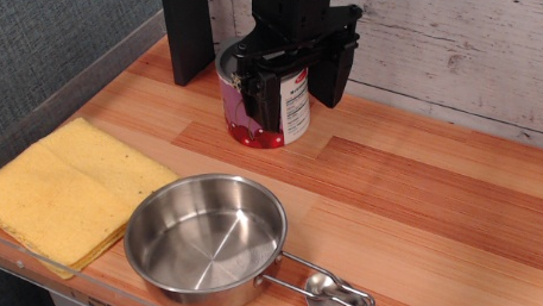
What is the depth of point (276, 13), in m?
0.447
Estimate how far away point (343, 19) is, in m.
0.473
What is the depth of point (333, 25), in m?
0.467
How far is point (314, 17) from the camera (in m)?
0.444
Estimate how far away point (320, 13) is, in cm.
44.5
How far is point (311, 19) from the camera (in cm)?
44.4
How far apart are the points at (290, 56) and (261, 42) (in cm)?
3.0
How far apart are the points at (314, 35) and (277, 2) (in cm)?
3.1
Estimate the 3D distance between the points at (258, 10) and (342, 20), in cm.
5.6
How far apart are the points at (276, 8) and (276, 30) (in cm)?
1.4
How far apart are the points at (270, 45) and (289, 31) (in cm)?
1.5
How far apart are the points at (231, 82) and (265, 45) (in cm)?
3.2
